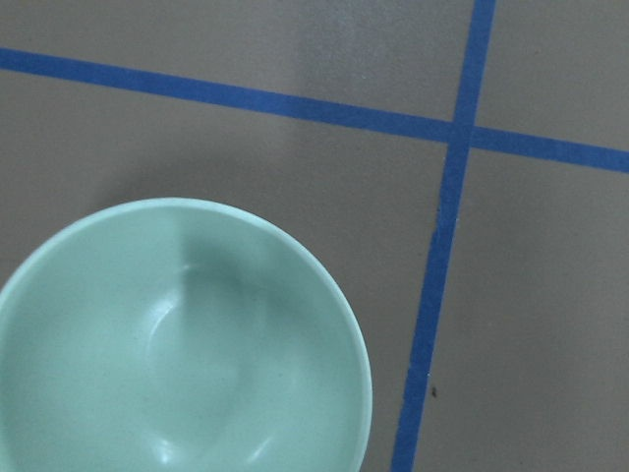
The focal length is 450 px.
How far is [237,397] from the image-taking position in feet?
0.668

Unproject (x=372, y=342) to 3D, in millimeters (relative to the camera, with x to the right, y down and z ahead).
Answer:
(27, 50, 211)

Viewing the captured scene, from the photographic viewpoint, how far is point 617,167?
211 millimetres

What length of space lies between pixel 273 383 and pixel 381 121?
0.130m

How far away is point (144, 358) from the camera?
203 mm

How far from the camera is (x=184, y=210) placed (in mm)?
155

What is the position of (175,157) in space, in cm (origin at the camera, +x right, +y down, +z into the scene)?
(-6.5, -3.6, 21.2)

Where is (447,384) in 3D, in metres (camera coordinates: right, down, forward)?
(0.062, 0.070, 0.210)

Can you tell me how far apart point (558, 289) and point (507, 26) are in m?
0.126

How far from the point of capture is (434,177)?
8.33 inches

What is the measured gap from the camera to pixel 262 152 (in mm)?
212

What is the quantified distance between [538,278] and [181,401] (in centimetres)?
17.3

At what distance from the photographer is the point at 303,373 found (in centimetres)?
19.8

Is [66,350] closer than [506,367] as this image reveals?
Yes

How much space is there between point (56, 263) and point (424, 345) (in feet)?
0.512

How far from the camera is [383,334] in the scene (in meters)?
0.211

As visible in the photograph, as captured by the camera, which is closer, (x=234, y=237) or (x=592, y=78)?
(x=234, y=237)

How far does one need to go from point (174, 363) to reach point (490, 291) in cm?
14.9

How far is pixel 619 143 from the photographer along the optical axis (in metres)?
0.212

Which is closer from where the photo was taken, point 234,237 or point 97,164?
point 234,237

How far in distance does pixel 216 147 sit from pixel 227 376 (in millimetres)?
105
